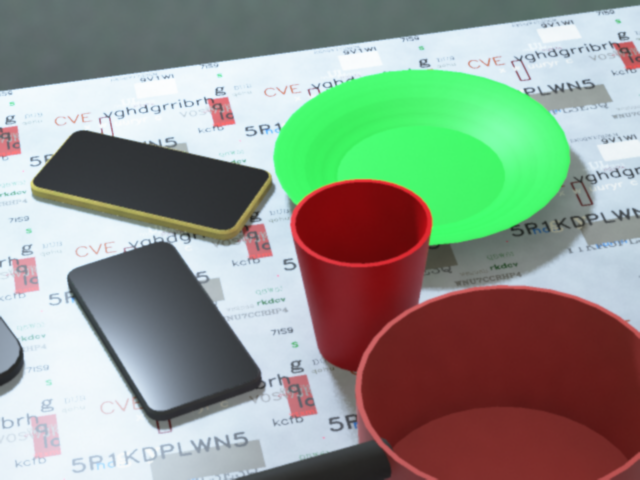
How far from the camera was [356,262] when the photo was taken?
126.4 centimetres

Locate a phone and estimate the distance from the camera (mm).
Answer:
(152, 184), 1384 mm

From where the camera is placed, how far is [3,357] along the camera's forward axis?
4.088ft

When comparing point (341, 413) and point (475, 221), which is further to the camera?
point (475, 221)

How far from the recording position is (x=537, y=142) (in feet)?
4.576

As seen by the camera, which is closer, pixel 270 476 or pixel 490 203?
pixel 270 476

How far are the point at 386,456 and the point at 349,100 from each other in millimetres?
442

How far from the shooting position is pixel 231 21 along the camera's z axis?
5.751ft

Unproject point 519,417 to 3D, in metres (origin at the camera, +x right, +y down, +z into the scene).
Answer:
(0.119, 0.106, 1.198)

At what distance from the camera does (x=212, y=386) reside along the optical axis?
4.008 ft

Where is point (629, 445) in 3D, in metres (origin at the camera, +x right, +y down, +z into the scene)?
(0.179, 0.119, 1.160)

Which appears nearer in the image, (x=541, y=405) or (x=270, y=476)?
(x=270, y=476)

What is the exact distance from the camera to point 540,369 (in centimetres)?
118.3

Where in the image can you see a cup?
(359, 237)

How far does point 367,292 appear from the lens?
1.186 meters

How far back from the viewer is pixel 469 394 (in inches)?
47.12

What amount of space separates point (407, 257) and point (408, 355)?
61 millimetres

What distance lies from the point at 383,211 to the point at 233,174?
18.0cm

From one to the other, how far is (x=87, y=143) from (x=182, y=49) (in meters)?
0.354
